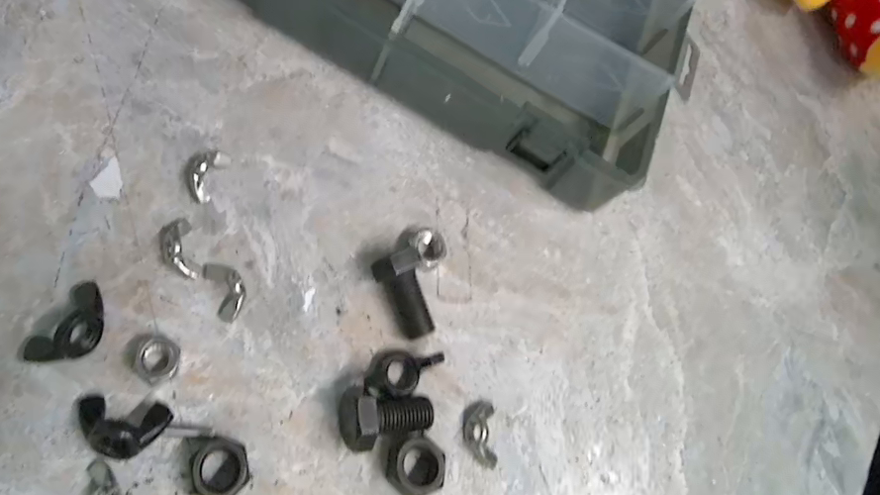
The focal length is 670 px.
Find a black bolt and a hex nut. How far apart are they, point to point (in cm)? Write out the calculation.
Black bolt: pixel (376, 418), depth ≈ 28.9 cm
Hex nut: pixel (218, 454), depth ≈ 28.8 cm
Offset across the image ≈ 7.0 cm
Depth offset = 28.9 - 28.8 = 0.1 cm
Total distance = √(offset across the image² + depth offset²) = √(7.0² + 0.1²) = 7.0 cm
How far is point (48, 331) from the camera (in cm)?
29.4
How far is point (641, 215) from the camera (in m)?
0.393
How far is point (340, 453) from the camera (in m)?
0.301
